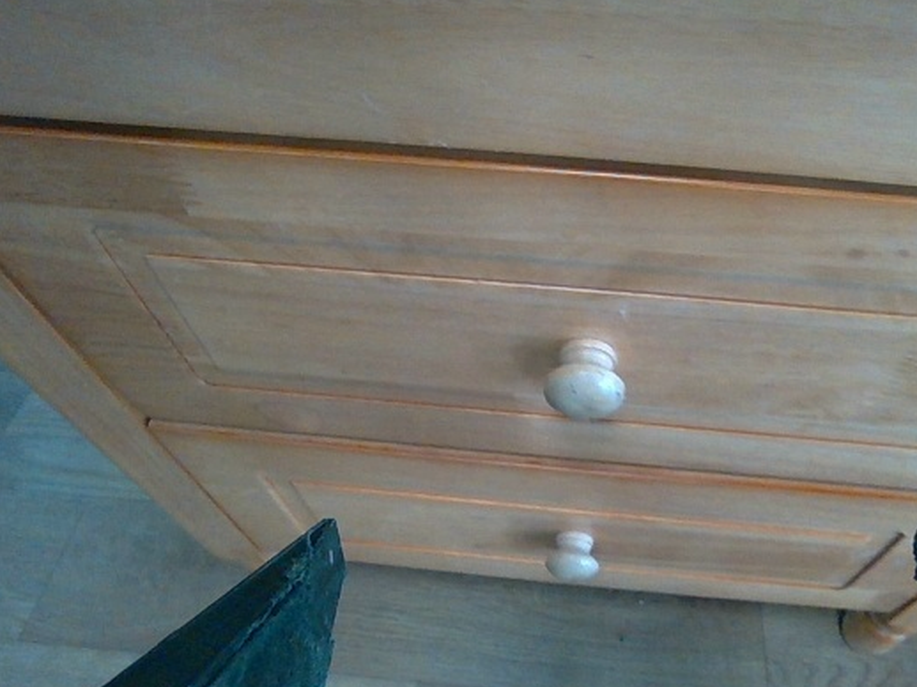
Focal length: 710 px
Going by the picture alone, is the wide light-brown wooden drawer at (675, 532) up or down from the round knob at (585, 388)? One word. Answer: down
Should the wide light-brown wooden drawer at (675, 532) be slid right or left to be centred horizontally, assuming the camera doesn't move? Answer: left
